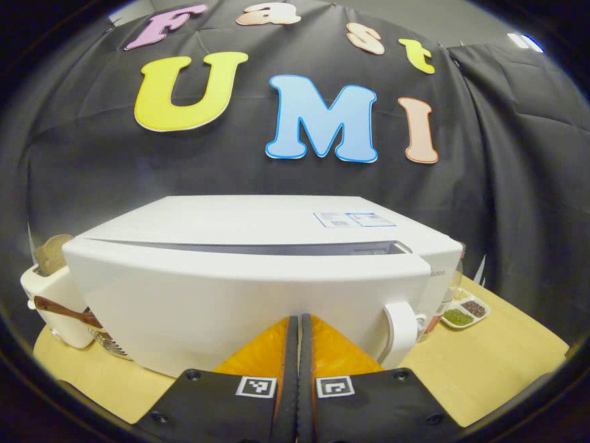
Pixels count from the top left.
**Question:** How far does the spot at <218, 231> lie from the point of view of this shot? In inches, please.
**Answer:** Approximately 8 inches.

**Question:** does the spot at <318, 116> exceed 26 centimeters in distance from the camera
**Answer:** Yes.

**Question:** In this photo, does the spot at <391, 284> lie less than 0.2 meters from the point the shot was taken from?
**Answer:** Yes.

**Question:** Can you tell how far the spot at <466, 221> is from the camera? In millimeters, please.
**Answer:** 744 millimeters.

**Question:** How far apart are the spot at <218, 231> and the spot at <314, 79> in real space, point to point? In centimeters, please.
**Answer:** They're about 67 centimeters apart.

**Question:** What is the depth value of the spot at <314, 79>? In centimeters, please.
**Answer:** Somewhere near 57 centimeters.

